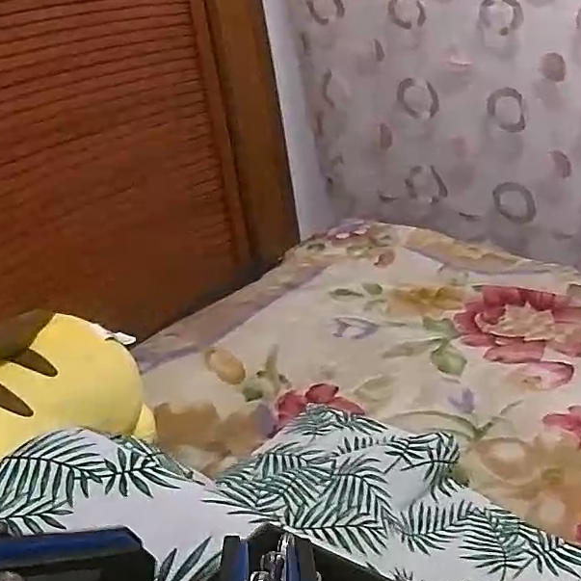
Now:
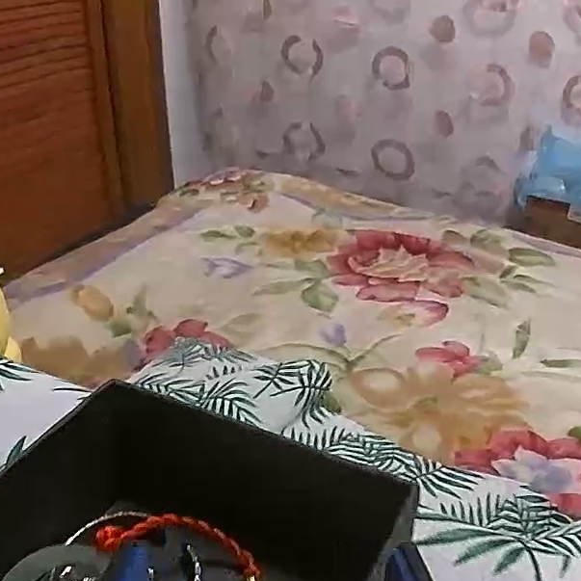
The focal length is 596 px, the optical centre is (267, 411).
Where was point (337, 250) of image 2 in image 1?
[464, 308]
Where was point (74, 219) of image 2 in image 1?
[202, 275]
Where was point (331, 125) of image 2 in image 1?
[452, 168]
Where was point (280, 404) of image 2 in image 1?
[410, 479]
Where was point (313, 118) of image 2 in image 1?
[433, 161]
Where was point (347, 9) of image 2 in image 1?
[457, 49]
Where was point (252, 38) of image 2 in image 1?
[367, 81]
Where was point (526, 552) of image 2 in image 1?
out of view
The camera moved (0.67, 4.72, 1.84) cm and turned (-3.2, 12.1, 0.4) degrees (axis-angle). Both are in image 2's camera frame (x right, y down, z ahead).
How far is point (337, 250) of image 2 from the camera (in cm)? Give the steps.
Same point in image 1: (464, 308)
Lens distortion: too large to triangulate
Depth by eye: about 111.6 cm
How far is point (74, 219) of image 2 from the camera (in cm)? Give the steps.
Same point in image 1: (202, 275)
Lens distortion: too large to triangulate
Depth by eye: about 118.0 cm
